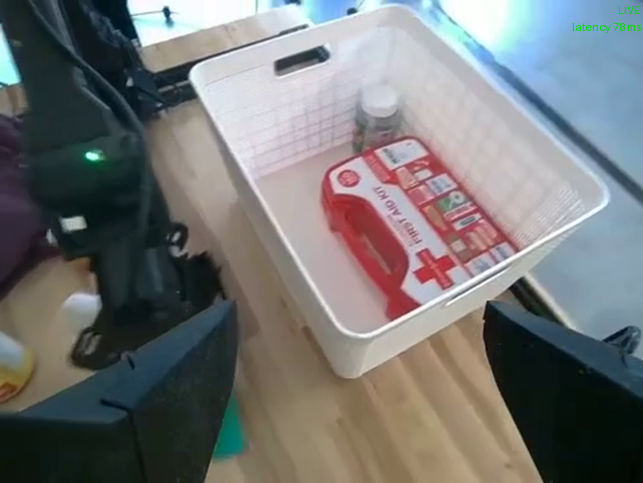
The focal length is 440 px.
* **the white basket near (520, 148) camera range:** 482 millimetres
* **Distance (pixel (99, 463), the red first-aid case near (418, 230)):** 509 millimetres
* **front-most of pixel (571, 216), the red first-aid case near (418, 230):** pixel (571, 216)
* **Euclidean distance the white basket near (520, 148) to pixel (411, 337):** 243 millimetres
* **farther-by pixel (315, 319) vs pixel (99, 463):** 394 millimetres
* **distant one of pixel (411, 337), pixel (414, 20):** pixel (414, 20)
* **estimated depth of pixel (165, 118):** 761 millimetres
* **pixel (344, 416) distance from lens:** 507 millimetres
